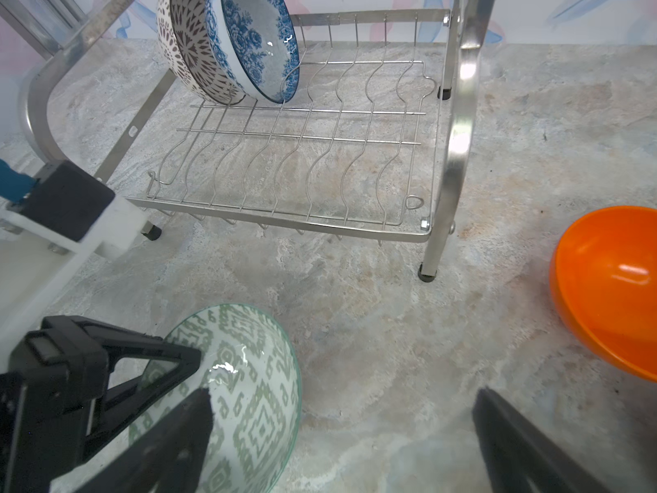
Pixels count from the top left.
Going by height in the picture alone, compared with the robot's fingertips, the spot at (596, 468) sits lower.
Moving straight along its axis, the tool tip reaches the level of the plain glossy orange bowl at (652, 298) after 104 millimeters.
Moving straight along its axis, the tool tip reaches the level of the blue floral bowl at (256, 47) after 325 millimeters.
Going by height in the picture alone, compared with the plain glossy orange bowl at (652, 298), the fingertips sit lower.
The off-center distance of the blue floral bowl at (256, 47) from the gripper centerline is 110 millimeters to the left.
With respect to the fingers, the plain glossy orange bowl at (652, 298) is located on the right.
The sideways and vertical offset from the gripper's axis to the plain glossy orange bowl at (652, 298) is 222 millimeters to the right and 33 millimeters down.
